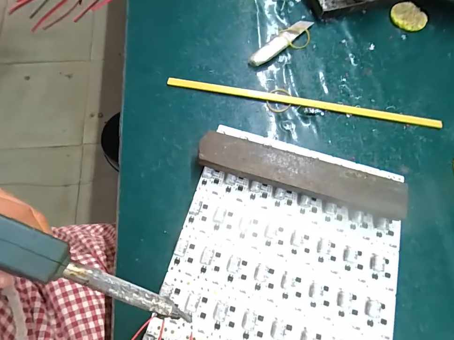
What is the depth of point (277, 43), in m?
0.356
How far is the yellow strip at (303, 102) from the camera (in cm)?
33.2
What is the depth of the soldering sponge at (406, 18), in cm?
38.7
